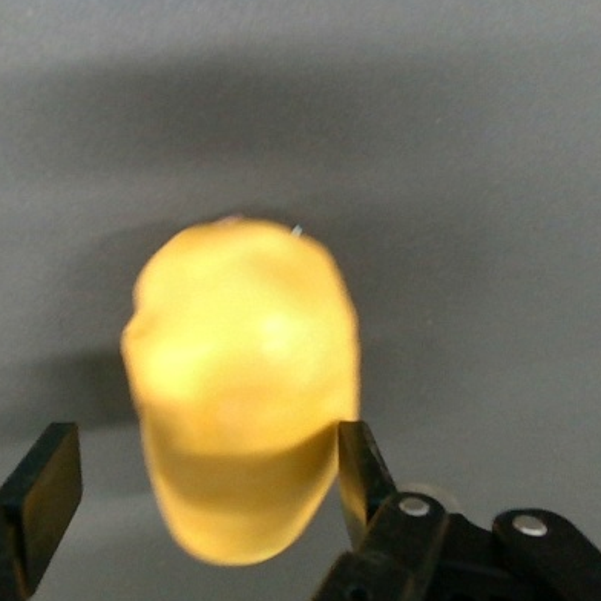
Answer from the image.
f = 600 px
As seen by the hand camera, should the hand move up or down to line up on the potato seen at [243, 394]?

up

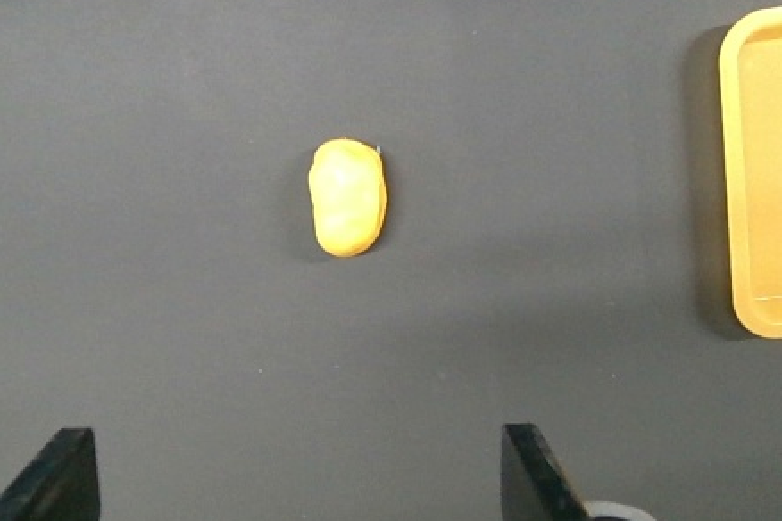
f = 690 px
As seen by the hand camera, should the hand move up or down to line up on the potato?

up

